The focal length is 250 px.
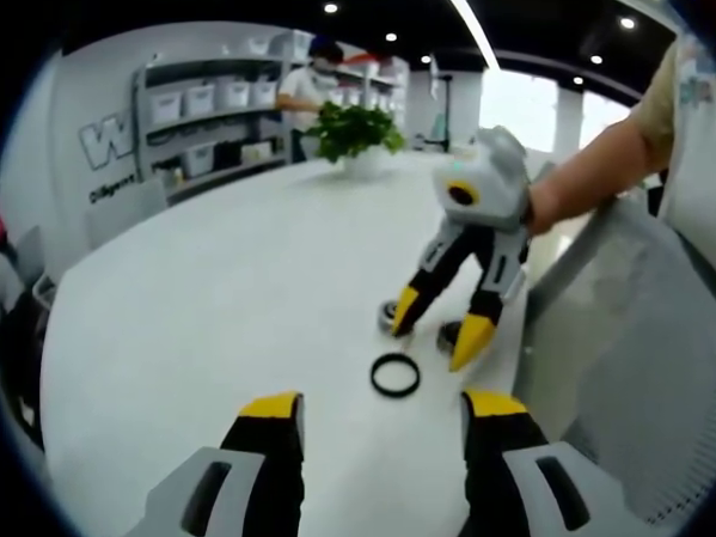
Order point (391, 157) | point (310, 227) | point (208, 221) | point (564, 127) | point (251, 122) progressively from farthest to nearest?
point (564, 127)
point (251, 122)
point (391, 157)
point (208, 221)
point (310, 227)

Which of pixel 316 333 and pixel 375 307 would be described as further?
pixel 375 307

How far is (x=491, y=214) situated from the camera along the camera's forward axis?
185mm

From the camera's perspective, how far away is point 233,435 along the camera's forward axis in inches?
2.63

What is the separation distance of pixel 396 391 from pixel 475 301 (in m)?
0.10

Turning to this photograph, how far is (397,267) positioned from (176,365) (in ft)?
1.08

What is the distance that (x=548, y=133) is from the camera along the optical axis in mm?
3474

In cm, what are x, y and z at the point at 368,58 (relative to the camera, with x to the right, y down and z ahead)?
(8.9, -323.4, 291.8)

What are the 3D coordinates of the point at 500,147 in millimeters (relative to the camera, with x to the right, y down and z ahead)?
(106, -94, 156)

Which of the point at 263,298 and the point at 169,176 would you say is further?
the point at 169,176

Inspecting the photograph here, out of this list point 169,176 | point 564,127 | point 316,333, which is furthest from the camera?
point 564,127

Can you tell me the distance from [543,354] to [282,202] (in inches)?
27.27

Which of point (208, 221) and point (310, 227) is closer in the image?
point (310, 227)

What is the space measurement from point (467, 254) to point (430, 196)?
504 mm

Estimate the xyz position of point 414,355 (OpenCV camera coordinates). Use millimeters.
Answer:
(55, 86, 237)

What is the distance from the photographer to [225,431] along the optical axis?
16.6 cm

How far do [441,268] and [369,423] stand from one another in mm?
156

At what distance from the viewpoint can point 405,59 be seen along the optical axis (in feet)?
12.90

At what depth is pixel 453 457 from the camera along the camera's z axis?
145 millimetres

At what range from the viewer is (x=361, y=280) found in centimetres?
35.1

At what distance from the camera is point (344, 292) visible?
1.081ft

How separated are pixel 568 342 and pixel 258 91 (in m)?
2.59

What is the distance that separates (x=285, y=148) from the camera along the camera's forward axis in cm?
242.2
